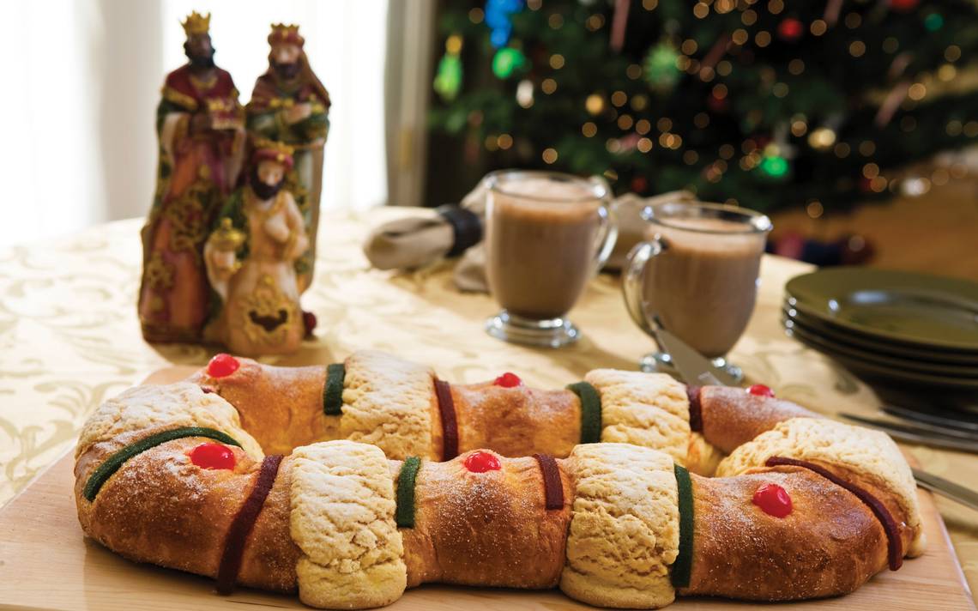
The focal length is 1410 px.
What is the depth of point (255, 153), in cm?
94.8
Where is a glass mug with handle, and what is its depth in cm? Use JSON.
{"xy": [543, 251], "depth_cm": 105.1}
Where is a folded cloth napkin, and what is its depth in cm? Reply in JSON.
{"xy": [467, 237], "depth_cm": 123.1}
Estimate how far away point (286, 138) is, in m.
0.971
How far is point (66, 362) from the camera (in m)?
0.950
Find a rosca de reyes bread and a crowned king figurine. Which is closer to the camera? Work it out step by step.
Rosca de reyes bread: at (492, 499), depth ≈ 72.8 cm
Crowned king figurine: at (189, 188), depth ≈ 96.9 cm
Depths: 72.8 < 96.9
Closer to the camera: rosca de reyes bread
